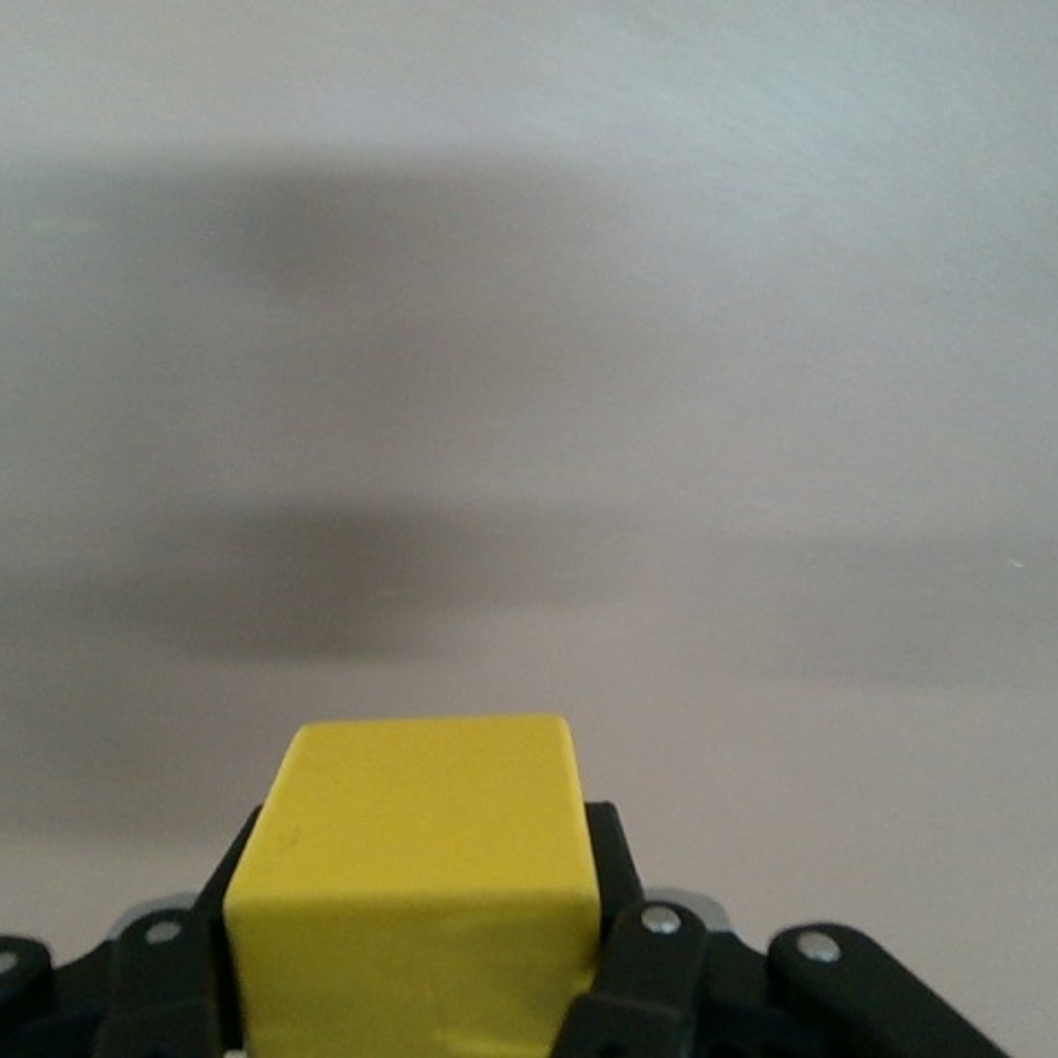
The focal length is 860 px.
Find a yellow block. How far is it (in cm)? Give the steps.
Pixel: (413, 891)
Edges: (230, 887), (596, 887)
Span in the image = 596 - 230 = 366 px
True span ≈ 4.9 cm
Depth = focal length × true span / span in the image = 860 × 4.9 / 366 = 11.5 cm
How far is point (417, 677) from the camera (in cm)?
29.8
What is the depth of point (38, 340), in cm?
26.0
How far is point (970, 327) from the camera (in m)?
0.244
